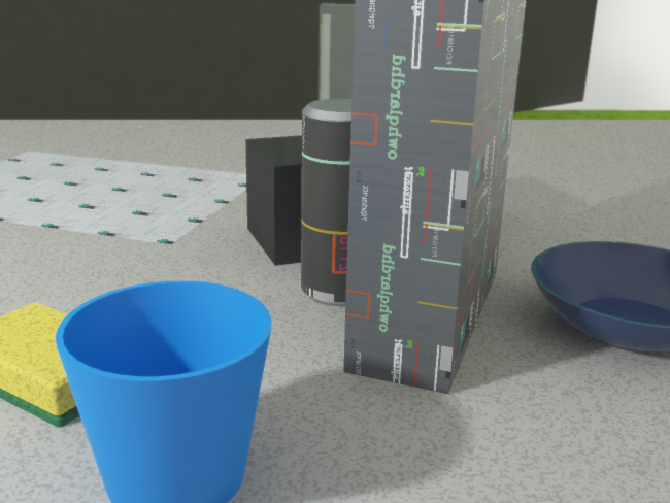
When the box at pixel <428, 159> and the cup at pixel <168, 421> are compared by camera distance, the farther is the box.
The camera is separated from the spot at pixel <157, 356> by 36.7 centimeters.
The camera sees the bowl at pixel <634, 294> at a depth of 53.6 centimeters.
